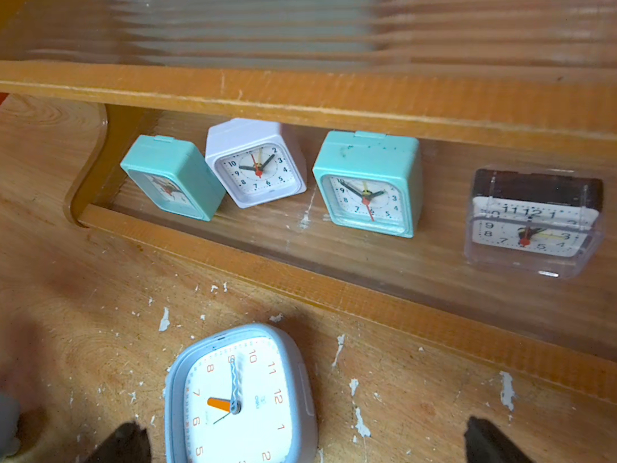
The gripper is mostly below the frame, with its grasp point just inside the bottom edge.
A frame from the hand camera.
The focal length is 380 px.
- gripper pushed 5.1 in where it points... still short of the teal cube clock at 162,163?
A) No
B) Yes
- B) Yes
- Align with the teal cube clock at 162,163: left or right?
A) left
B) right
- A) left
